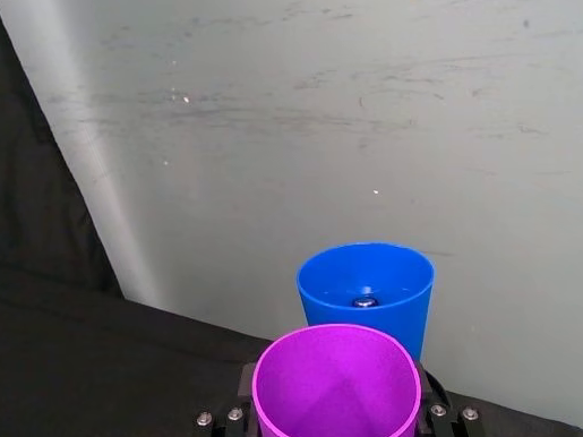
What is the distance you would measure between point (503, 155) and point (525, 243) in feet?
0.41

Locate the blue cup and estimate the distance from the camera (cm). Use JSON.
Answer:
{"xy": [367, 290], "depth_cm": 23.2}

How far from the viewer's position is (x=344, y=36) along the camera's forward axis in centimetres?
58.0

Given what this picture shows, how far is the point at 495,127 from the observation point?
1.760ft

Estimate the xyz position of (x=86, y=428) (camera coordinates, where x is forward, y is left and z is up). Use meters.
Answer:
(0.374, 0.174, -0.179)

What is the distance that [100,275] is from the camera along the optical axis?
0.93m

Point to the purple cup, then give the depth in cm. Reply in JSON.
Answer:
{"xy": [336, 401], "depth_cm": 15.8}

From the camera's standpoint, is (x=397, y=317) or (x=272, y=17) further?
(x=272, y=17)

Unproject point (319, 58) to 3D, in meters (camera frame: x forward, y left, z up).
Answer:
(0.608, -0.038, 0.216)

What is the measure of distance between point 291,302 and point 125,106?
18.82 inches

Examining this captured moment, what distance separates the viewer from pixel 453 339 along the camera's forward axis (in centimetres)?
70.4

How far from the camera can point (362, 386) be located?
0.15 meters

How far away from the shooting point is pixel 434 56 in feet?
1.76

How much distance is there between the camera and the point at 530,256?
58.3 cm

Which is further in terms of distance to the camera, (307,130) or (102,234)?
(102,234)

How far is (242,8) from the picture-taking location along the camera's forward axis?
633mm

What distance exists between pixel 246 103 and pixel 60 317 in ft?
1.30

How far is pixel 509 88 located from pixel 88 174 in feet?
2.65
